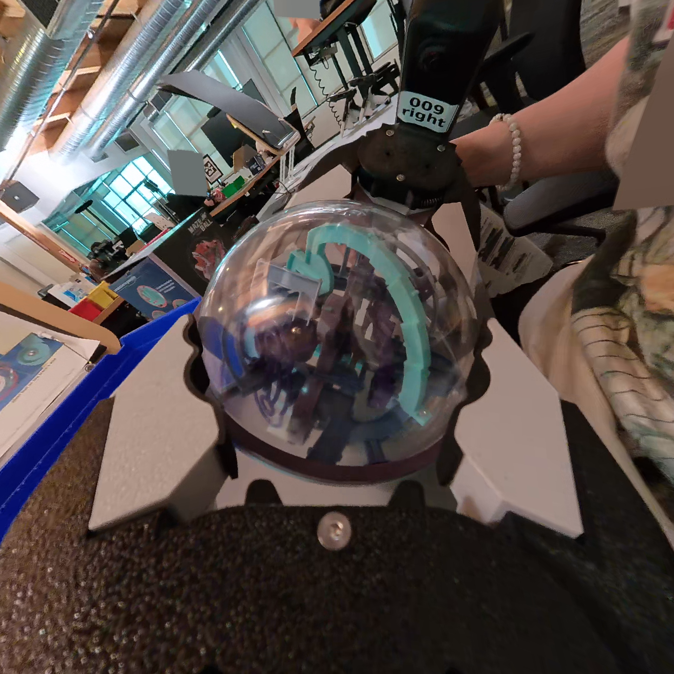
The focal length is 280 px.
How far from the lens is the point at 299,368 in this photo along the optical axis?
0.114 meters

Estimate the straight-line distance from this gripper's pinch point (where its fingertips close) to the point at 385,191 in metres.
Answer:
0.121

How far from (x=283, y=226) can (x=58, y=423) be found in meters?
0.439

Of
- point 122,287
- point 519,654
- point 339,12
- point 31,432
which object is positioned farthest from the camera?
point 339,12

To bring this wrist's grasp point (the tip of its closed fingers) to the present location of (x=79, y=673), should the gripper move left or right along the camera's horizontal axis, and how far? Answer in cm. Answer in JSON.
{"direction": "left", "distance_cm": 3.3}

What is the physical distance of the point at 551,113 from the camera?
0.256 metres

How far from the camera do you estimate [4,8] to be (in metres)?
2.783

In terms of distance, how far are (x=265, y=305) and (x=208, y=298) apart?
30 millimetres

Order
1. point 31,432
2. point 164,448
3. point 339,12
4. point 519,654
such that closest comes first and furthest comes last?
point 519,654
point 164,448
point 31,432
point 339,12

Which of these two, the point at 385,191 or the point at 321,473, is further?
the point at 385,191

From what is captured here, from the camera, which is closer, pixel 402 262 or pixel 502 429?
pixel 502 429

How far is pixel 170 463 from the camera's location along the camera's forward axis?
0.065 m

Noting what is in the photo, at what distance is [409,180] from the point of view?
0.673ft

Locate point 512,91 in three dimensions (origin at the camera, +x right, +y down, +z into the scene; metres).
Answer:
(0.441, -0.619, 0.712)

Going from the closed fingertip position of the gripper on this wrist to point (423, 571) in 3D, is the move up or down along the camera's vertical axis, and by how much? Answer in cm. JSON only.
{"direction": "down", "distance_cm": 5.2}

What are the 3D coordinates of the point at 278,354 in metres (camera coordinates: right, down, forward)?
(-0.024, 0.007, 0.115)

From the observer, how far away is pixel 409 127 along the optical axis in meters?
0.218

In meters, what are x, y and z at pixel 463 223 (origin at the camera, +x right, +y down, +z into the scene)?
(0.090, -0.081, 0.202)

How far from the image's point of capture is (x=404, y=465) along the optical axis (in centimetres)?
11.6

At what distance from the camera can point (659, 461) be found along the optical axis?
0.135 metres

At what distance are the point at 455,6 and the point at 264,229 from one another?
0.466 ft

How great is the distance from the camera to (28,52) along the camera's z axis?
9.308ft

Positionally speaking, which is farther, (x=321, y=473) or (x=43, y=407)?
(x=43, y=407)

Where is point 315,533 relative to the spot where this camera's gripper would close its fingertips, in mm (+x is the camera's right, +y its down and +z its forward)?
(-4, 49, -103)

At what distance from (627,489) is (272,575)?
0.244ft

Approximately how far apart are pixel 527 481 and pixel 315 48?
326.5cm

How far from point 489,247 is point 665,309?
585mm
